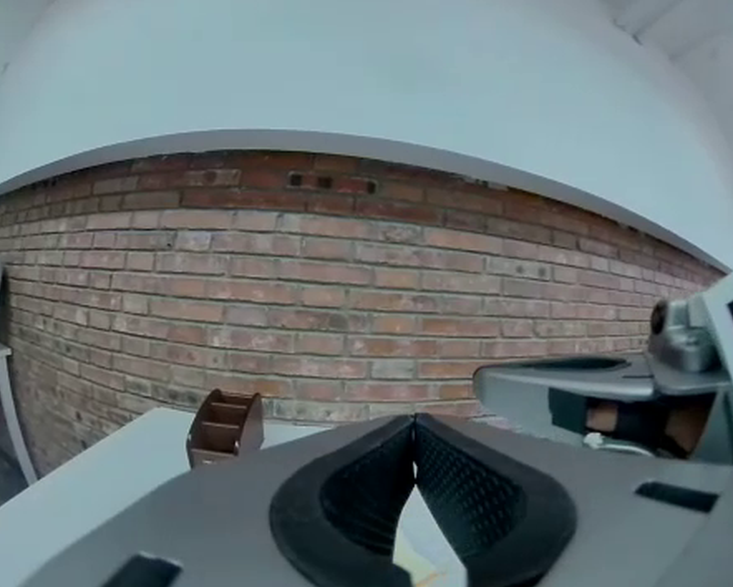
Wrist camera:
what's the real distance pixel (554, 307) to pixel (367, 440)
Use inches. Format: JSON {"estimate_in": 31}
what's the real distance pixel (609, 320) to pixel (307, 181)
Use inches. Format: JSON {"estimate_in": 43}
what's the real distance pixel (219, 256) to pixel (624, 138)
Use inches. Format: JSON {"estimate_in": 51}
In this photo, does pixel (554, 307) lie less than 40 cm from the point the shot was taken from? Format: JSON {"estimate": false}
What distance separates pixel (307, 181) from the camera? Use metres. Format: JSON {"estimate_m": 0.61}
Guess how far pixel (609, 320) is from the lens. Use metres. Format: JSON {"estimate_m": 0.63}
